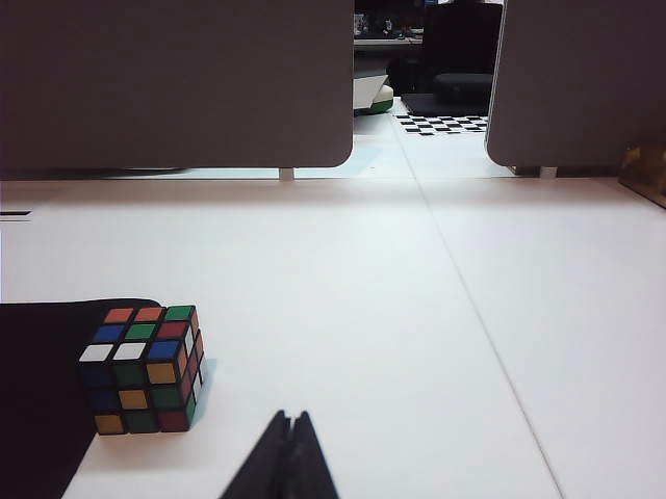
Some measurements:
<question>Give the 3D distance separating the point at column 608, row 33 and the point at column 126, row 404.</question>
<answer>Approx. 70.8cm</answer>
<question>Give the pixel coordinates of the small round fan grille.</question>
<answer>The camera can't see the small round fan grille from here.</answer>
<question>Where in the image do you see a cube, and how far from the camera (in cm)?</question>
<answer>column 144, row 369, 27.6cm</answer>
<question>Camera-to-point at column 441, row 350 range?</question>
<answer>Approx. 36.7cm</answer>
